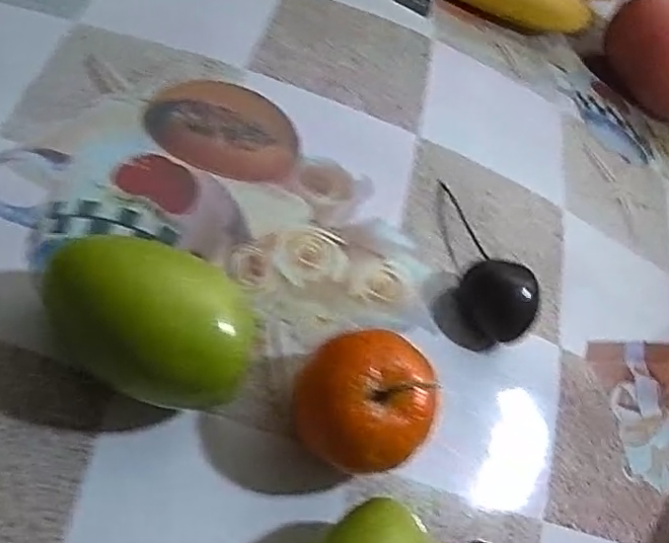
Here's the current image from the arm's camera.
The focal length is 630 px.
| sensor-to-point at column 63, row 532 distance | 12.9 centimetres. |
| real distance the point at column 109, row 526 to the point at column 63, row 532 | 1.2 centimetres. |
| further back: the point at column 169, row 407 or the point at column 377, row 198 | The point at column 377, row 198. |
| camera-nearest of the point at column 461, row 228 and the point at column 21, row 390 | The point at column 21, row 390. |
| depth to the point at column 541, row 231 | 23.1 centimetres. |
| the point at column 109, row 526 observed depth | 13.4 centimetres. |
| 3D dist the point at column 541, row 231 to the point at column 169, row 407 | 15.7 centimetres. |
